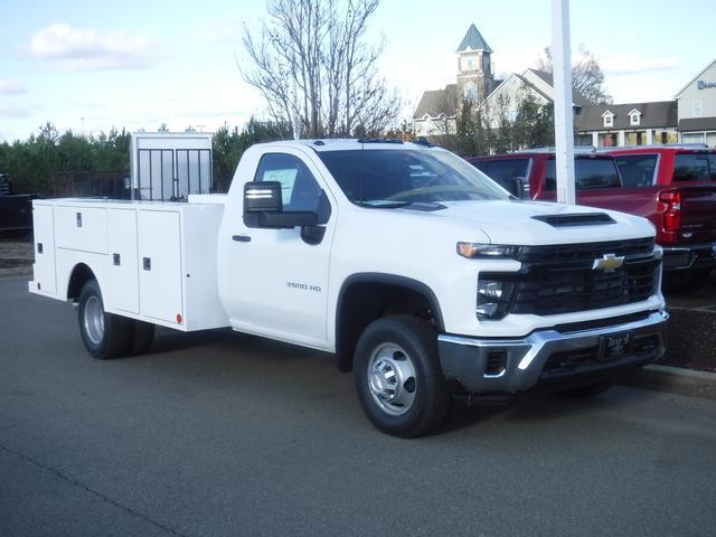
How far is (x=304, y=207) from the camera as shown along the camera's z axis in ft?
24.1

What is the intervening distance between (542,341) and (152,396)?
3665 millimetres

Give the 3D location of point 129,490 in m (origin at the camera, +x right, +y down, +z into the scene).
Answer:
(-1.35, 1.31, 5.54)

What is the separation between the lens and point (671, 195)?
11227 mm

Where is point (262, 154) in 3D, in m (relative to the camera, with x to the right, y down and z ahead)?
(-0.80, -0.95, 7.88)

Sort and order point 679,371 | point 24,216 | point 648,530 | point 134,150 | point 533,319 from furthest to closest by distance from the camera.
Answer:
point 24,216 > point 134,150 > point 679,371 > point 533,319 > point 648,530

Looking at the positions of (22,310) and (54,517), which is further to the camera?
(22,310)

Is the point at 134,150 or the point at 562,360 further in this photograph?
the point at 134,150

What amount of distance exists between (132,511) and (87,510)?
26 cm

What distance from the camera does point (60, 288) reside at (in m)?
10.1

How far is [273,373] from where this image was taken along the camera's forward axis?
8.74 meters

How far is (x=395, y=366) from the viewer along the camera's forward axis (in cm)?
637

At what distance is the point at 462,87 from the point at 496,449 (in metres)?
22.5

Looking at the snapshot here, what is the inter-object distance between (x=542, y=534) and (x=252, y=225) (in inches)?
142

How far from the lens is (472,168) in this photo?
8.10m

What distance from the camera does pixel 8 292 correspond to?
51.5 ft

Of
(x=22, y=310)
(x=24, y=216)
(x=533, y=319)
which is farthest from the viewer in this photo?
(x=24, y=216)

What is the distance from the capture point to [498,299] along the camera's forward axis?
5.79 meters

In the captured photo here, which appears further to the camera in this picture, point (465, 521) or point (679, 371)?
point (679, 371)

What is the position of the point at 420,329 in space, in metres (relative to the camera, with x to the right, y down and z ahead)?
(0.41, 0.40, 6.20)

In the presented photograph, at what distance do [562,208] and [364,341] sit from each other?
170 cm

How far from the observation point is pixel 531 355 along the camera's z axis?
18.7 feet

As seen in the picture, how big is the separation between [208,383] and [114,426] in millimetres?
1513
